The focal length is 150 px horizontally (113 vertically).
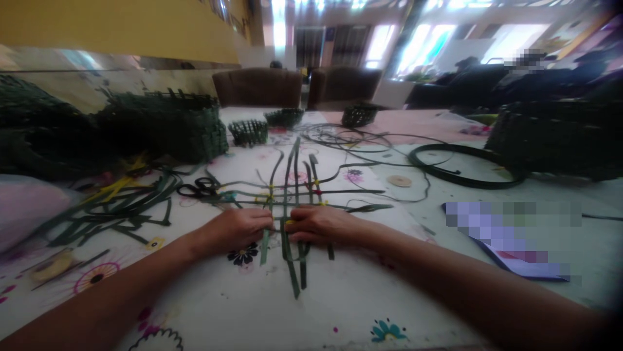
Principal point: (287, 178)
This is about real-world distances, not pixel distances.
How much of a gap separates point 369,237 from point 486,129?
94.4 cm

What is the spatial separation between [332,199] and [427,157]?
43.4 centimetres

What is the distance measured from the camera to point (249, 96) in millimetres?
1276

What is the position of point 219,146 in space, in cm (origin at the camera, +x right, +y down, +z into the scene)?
(-22.2, -13.8, 49.3)

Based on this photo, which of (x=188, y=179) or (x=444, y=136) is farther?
(x=444, y=136)

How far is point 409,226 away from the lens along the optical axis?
29.1cm

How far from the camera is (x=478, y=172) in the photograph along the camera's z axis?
1.452ft

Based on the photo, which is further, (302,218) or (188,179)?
(188,179)

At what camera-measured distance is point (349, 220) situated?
23.7cm

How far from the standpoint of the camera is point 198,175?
433 mm

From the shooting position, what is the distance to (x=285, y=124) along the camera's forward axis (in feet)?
2.487

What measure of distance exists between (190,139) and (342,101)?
65.65 inches

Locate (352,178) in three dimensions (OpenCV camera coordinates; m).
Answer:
(0.177, -0.001, 0.415)

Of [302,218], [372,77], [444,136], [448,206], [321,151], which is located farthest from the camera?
[372,77]

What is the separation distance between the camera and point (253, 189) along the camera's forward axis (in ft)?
1.187

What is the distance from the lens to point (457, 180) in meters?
0.414

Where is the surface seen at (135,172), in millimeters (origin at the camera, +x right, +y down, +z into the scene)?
(-428, -21, 423)

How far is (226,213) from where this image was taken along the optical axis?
24.4 centimetres

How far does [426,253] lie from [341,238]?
10.4 cm

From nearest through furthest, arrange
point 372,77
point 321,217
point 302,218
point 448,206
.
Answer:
point 321,217
point 302,218
point 448,206
point 372,77

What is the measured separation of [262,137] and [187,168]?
1.023ft

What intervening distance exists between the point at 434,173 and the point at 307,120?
25.76 inches

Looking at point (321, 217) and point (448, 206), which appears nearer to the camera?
point (321, 217)
